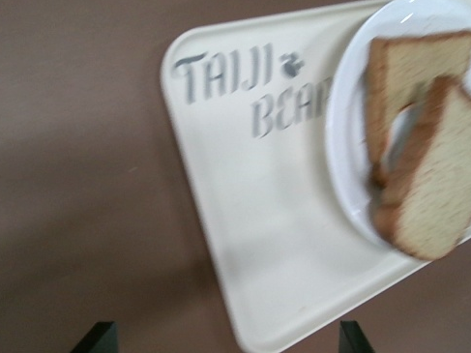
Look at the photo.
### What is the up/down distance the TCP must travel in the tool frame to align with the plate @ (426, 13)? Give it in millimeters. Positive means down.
-203

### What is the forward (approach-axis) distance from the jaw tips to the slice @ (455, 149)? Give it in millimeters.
150

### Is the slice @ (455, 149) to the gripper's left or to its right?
right

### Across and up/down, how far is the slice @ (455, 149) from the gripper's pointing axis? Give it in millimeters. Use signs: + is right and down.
[176, -80]

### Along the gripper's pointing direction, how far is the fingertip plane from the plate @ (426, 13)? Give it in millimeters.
188

